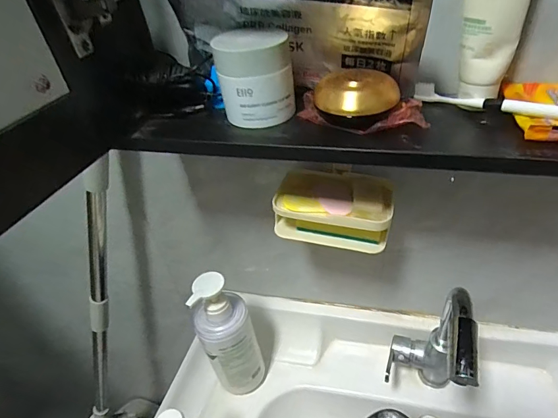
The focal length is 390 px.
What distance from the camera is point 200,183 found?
58.7 cm

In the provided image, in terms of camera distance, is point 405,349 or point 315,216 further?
point 405,349

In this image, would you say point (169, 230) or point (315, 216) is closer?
point (315, 216)

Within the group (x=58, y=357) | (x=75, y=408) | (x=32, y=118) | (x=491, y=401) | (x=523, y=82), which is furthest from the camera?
(x=75, y=408)

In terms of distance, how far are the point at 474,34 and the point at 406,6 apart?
6.6cm

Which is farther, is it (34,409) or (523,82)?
(34,409)

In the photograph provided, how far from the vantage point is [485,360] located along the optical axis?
1.913ft

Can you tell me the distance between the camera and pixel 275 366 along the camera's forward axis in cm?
68.0

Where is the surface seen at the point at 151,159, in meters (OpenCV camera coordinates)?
(-0.173, -0.067, 0.564)

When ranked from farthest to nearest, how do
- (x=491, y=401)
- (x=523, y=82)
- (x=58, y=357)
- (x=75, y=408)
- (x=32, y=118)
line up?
(x=75, y=408) > (x=58, y=357) > (x=491, y=401) > (x=523, y=82) > (x=32, y=118)

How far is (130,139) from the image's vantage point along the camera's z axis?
395 mm

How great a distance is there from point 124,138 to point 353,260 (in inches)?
14.12

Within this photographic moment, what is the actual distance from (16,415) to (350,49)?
5.265 ft

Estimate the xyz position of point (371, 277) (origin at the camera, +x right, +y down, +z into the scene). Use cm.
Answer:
(14.8, 10.9, 60.5)

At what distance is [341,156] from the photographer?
1.158 feet

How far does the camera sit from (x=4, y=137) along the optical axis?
0.29 m

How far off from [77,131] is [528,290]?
601 mm

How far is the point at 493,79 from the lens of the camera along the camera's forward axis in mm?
346

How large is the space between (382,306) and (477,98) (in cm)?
39.0

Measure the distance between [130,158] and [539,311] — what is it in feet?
2.12

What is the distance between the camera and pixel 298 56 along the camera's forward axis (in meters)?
0.41

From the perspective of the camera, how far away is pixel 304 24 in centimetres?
38.2

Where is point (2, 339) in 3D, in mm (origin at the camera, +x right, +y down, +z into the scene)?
(-764, 369, 1165)
